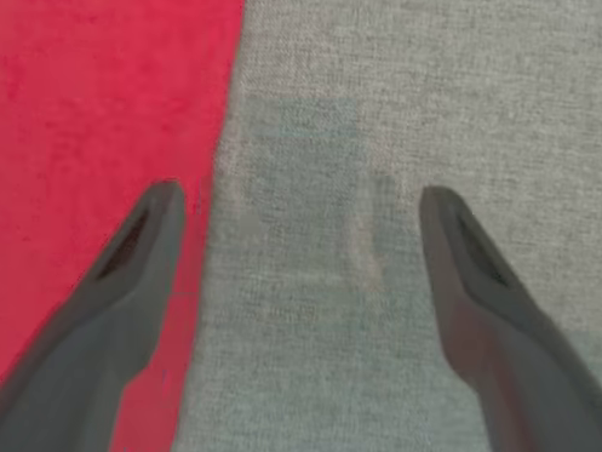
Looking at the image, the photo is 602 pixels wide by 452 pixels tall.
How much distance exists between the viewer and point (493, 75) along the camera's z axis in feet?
0.57

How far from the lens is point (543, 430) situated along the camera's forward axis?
2.69 inches

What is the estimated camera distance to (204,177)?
0.17 meters

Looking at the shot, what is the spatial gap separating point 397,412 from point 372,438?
0.034 feet

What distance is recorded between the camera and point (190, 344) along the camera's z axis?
0.18 meters

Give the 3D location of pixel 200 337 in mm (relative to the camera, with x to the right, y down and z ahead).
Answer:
(-29, 32, 176)

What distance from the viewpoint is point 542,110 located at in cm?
17.5

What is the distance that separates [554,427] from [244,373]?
0.12m

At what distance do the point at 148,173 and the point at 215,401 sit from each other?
0.225ft

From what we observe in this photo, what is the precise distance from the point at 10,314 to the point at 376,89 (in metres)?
0.12

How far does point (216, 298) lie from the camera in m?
0.18

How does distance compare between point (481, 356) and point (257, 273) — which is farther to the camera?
point (257, 273)

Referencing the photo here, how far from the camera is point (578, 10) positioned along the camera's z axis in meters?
0.17

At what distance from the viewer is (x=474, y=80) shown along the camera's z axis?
0.567 feet

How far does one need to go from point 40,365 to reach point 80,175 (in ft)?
0.35

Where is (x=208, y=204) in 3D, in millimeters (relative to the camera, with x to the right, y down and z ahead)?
(-27, -6, 173)

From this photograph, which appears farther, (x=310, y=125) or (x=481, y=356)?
(x=310, y=125)

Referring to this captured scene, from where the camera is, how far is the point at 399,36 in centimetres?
17.1

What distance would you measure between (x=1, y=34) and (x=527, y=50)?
157mm

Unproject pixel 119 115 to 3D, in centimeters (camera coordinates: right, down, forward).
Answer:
(-5.3, -3.2, 17.0)

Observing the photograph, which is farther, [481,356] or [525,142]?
[525,142]
